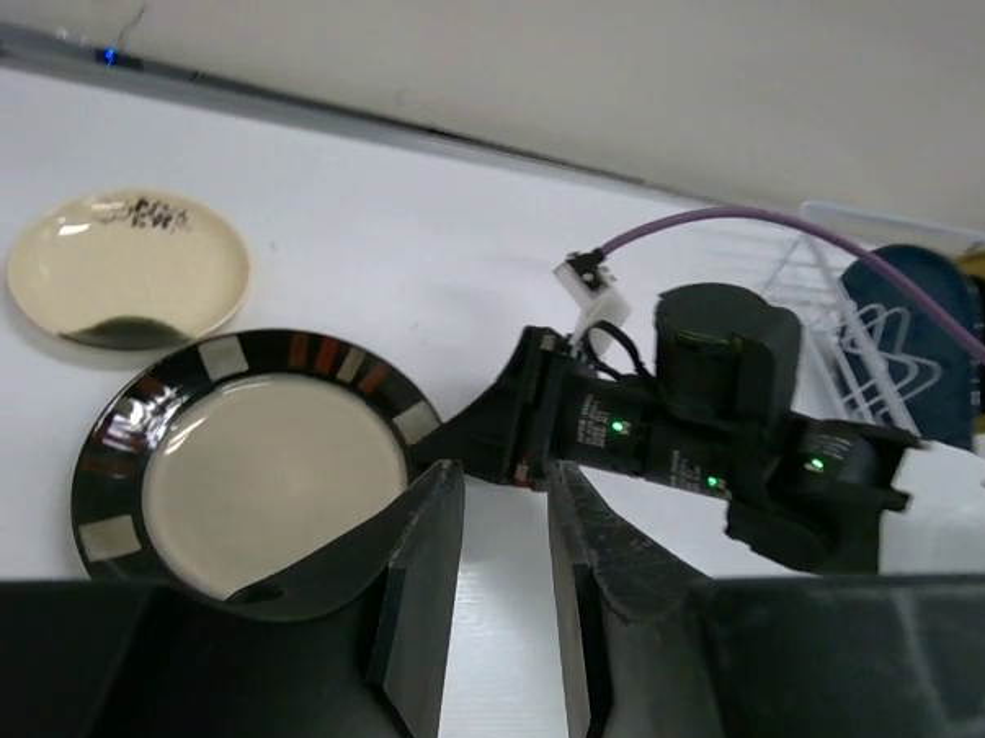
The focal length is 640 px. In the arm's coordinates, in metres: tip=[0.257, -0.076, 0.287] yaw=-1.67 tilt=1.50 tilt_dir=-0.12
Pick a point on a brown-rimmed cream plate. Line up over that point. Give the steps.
Brown-rimmed cream plate: at (124, 270)
Spot straight below the gripper: (373, 689)
Gap right in the picture ≈ -0.214 m
Gap up in the picture ≈ 0.269 m
Picture right, in the arm's axes = (cos(yaw), sin(yaw)) = (cos(-1.67), sin(-1.67)) = (-0.099, -0.995)
Picture up, in the arm's axes = (-sin(yaw), cos(yaw)) = (0.995, -0.099)
Move = gap right × picture right + gap up × picture up = -0.214 × (-0.099, -0.995) + 0.269 × (0.995, -0.099) = (0.289, 0.186) m
New position = tip + move = (0.257, -0.076) + (0.289, 0.186) = (0.546, 0.110) m
Distance to move = √(0.289² + 0.186²) = 0.344 m
Lined up already (within 0.02 m)? 0.344 ≥ 0.02, so no
